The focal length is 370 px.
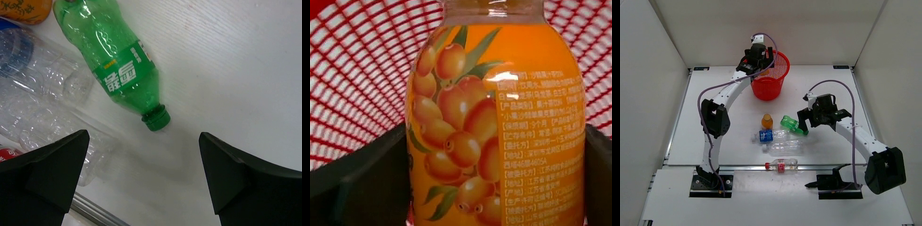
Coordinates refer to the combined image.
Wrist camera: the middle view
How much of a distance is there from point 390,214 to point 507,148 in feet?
0.11

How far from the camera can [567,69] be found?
0.341 feet

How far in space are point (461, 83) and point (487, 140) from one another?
0.02m

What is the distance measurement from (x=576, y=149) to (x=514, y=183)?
22mm

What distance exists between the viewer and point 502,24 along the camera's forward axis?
104mm

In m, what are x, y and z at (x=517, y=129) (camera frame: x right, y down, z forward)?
(0.015, 0.004, 0.097)

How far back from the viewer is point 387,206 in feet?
0.28

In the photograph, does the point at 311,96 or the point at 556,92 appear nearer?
the point at 556,92

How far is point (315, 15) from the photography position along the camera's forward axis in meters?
0.22

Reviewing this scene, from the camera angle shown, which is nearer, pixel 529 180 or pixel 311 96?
pixel 529 180

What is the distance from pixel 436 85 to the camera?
10.3 cm

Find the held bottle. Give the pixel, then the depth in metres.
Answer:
(499, 77), 0.097 metres

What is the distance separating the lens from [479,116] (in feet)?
0.32

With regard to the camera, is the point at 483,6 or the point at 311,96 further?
the point at 311,96

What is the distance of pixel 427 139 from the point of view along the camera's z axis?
0.344 ft

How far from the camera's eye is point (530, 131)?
9.8 centimetres

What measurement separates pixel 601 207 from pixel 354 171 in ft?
0.19

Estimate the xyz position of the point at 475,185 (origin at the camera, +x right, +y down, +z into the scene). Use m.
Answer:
(0.004, 0.020, 0.100)
